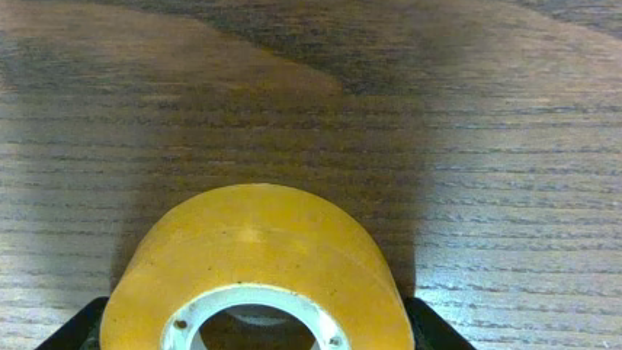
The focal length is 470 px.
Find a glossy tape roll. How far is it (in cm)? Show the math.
Location: (255, 247)
Edges: (109, 302), (401, 302)
Size in pixels = 401 - 109 = 292 px
Real size: about 4.8 cm
Depth = focal length * real size / size in pixels = 470 * 4.8 / 292 = 7.7 cm
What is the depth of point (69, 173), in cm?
8.9
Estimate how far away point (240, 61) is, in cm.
8.1
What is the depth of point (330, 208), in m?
0.086
